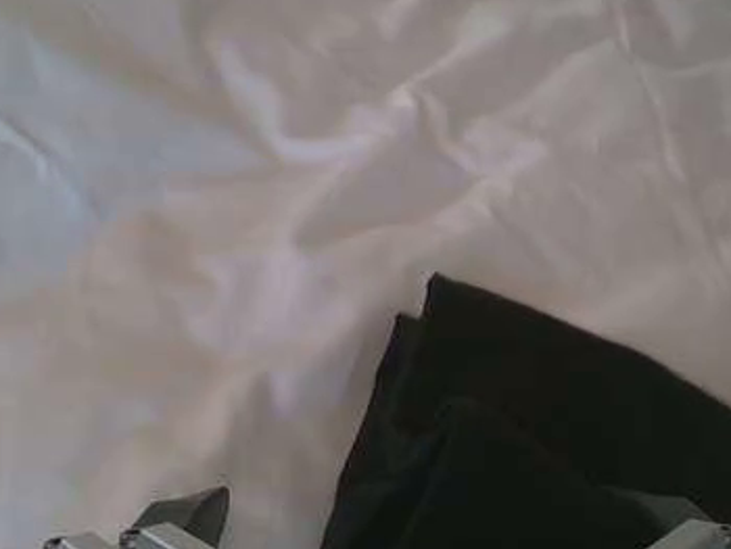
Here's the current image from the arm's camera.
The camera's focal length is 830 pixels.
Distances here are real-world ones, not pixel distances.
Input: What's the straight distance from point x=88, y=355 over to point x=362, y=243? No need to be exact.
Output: That's roughly 12 cm.
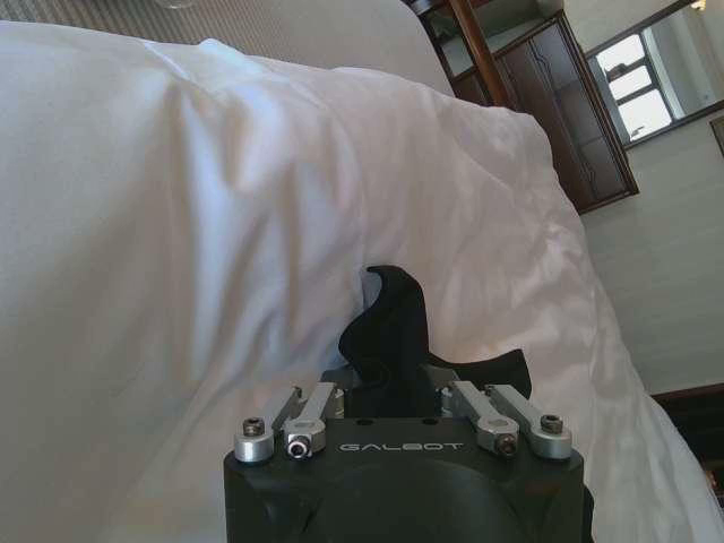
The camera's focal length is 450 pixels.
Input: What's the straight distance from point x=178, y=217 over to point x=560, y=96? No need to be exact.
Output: That's roughly 299 cm.
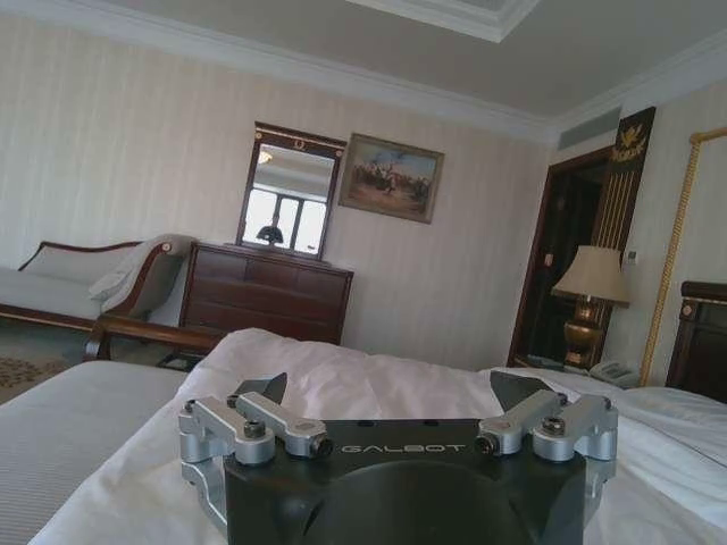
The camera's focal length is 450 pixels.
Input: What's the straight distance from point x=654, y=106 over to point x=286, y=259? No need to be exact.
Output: That's roughly 258 cm.
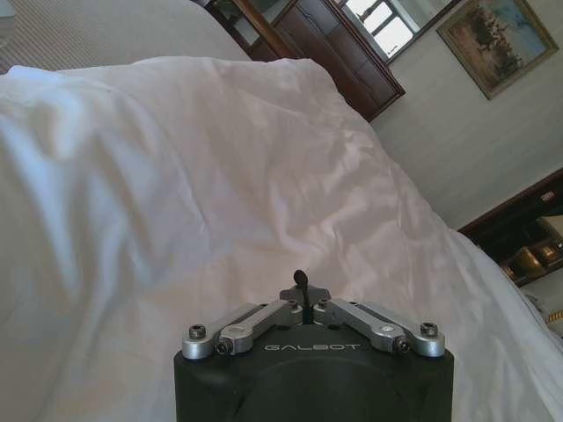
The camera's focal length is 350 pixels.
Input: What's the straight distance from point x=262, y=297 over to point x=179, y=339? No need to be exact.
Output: That's roughly 9 cm.
